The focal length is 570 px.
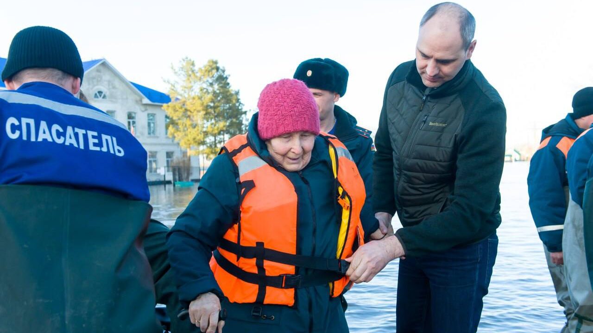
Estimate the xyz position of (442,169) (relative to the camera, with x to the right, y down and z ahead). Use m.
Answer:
(0.80, 0.02, 3.17)

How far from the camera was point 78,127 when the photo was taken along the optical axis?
204 centimetres

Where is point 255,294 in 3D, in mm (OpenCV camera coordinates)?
(-181, 559, 2512)

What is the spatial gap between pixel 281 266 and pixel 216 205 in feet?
1.27

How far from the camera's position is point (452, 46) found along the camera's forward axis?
2.98 metres

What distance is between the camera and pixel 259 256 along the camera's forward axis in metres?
2.51

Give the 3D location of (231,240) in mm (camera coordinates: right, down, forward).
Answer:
(-293, 333, 2584)

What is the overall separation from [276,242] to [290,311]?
12.5 inches

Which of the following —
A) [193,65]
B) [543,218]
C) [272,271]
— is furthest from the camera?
[193,65]

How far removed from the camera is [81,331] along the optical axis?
1.88m

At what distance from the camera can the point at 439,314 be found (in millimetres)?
3252

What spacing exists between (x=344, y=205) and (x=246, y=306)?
25.1 inches

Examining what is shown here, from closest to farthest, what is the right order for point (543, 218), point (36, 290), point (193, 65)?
point (36, 290) → point (543, 218) → point (193, 65)

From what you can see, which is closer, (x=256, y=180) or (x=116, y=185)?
(x=116, y=185)

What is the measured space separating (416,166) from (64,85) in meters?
1.90

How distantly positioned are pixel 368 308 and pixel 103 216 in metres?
5.15

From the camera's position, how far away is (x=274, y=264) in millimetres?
2516

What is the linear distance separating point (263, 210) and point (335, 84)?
2.21 metres

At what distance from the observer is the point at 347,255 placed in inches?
110

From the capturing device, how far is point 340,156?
2.85 m

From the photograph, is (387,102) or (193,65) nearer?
(387,102)

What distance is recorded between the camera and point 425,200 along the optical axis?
130 inches
